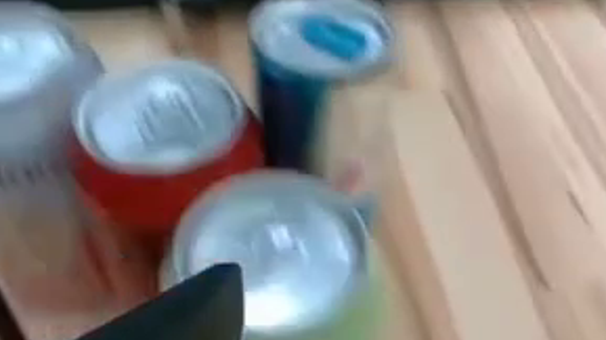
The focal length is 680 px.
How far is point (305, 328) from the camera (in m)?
0.178
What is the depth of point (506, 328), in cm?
32.3
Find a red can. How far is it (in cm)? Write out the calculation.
Pixel: (168, 131)
Opposite edges: (93, 211), (244, 102)
Size in pixels = √((244 − 93)² + (211 − 102)²) = 186 px
Physical size ≈ 6.0 cm
Distance = focal length × physical size / size in pixels = 680 × 6.0 / 186 = 21.9 cm
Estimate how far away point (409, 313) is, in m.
0.323
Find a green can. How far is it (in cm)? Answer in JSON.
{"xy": [275, 225], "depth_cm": 19.6}
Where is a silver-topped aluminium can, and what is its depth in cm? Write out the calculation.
Pixel: (321, 32)
Opposite edges: (261, 105), (384, 105)
Size in pixels = 384 − 261 = 123 px
Physical size ≈ 4.5 cm
Distance = focal length × physical size / size in pixels = 680 × 4.5 / 123 = 24.9 cm
